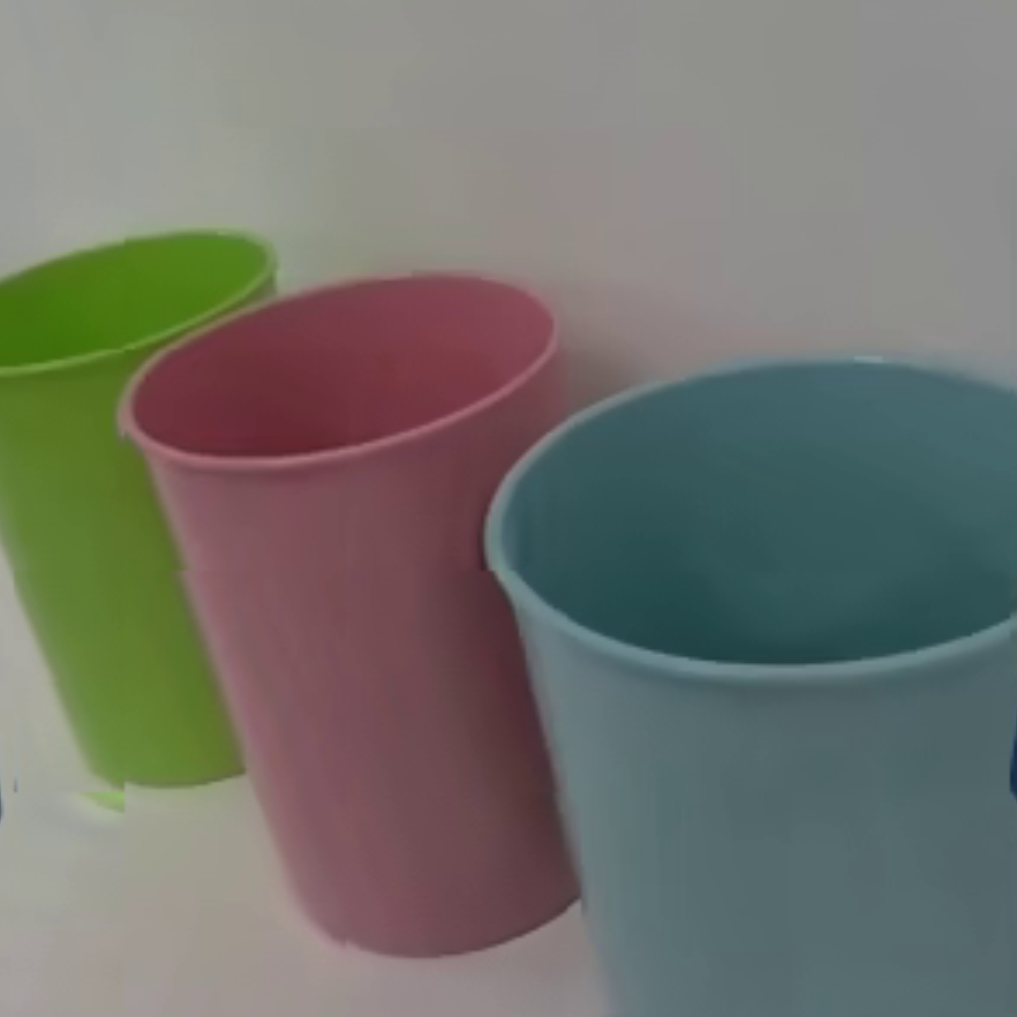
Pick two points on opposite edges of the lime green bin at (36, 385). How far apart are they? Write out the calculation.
True size ≈ 22.9 cm
Opposite edges: (67, 712), (98, 250)
Size in pixels = √((98 − 67)² + (712 − 250)²) = 463 px
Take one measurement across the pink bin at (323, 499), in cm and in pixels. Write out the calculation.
True size ≈ 26.2 cm
Opposite edges: (338, 284), (357, 941)
Size in pixels = √((357 − 338)² + (941 − 284)²) = 657 px
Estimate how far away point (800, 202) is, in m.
0.47
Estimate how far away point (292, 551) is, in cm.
44.7
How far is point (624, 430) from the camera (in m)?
0.43
